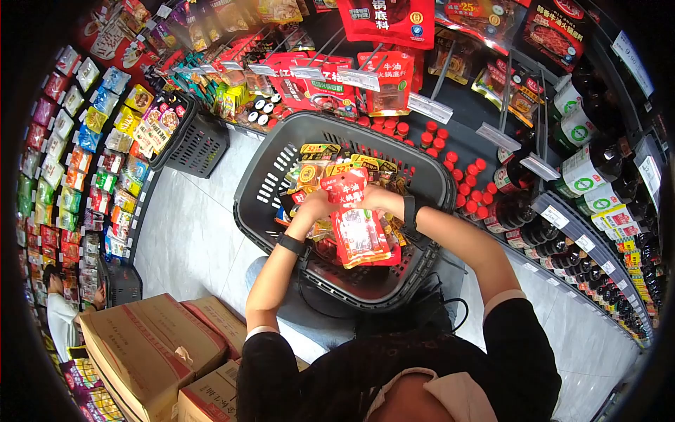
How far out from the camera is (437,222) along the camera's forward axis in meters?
0.352

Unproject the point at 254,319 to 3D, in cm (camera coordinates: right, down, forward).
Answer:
(-15.9, 18.2, 32.3)

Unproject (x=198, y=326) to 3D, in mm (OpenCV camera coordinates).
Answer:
(-614, 463, 657)

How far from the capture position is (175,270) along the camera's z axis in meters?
1.102

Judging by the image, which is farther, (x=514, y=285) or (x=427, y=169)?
(x=427, y=169)

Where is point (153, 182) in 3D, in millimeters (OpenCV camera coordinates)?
(-1580, -269, 1233)

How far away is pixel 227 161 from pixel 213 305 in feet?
2.678

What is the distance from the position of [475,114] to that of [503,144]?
1.731ft

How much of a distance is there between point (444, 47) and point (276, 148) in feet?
1.899

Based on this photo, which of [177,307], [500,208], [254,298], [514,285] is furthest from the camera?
[177,307]

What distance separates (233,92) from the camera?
912mm

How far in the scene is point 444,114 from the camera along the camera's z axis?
325 mm

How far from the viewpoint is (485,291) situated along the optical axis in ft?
0.851

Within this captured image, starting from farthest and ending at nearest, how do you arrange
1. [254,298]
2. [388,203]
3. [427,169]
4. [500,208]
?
[500,208] > [427,169] > [388,203] > [254,298]

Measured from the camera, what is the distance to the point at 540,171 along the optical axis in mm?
274

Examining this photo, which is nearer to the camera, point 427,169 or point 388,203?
point 388,203

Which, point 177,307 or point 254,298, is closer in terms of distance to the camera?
point 254,298

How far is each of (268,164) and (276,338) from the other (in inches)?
18.94

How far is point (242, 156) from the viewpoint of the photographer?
1.110 m

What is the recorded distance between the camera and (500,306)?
211 mm

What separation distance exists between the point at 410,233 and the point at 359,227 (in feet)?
0.534

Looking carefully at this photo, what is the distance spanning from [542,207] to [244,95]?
4.277 ft

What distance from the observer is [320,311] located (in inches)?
18.17
